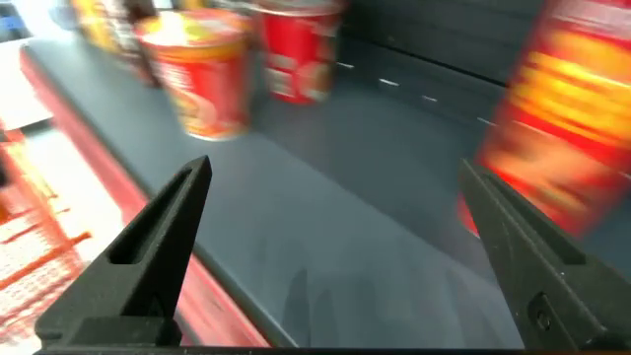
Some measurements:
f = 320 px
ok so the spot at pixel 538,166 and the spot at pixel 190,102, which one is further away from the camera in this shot the spot at pixel 190,102
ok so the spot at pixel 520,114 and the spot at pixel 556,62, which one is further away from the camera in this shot the spot at pixel 520,114
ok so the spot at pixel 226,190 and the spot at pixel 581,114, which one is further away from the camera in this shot the spot at pixel 226,190
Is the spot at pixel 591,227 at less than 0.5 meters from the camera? yes
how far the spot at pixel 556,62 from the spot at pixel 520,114 0.037 meters
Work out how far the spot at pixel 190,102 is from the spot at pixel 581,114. 0.308 meters
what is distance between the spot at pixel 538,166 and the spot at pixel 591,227 0.115 meters
